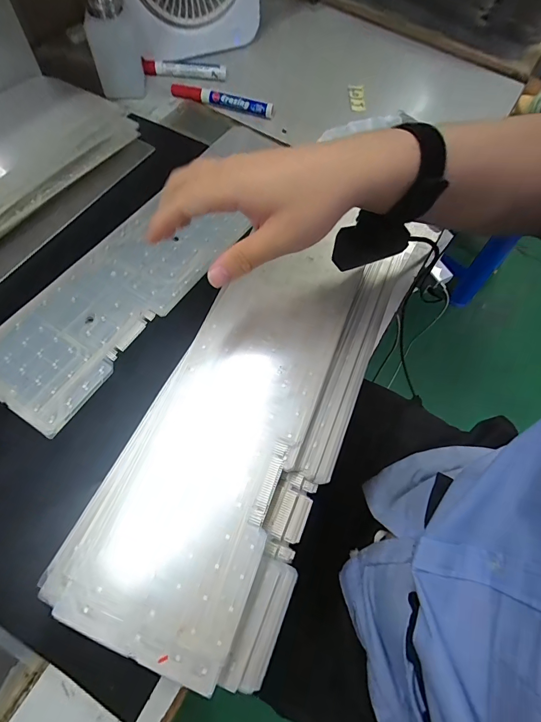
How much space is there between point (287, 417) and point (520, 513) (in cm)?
21.4

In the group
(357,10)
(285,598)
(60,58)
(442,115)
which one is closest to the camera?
(285,598)

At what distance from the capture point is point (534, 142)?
10.96 inches

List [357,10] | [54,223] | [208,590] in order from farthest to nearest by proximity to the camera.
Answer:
1. [357,10]
2. [54,223]
3. [208,590]

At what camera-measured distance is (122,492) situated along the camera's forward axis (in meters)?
0.259

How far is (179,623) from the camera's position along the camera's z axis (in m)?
0.225

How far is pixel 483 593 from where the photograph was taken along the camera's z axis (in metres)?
0.309

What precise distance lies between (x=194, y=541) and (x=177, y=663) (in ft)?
0.220

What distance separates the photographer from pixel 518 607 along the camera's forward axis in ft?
0.856

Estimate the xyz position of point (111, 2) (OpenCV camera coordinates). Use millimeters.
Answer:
(-183, -414, 414)

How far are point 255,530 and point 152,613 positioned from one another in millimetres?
81

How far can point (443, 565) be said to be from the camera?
0.321m

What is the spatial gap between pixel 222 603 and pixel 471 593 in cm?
22.6

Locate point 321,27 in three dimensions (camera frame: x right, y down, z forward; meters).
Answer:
(0.098, -0.647, 0.697)

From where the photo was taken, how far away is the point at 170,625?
0.225 meters

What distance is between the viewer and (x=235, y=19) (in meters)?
0.514

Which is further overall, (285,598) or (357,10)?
(357,10)

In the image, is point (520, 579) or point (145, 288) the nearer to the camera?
point (520, 579)

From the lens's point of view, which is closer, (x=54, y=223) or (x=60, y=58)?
(x=54, y=223)

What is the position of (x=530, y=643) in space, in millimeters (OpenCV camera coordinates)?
(168, 183, 232)

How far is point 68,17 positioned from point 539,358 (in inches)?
52.01

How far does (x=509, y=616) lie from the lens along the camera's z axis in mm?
265

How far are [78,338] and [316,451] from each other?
23.8cm
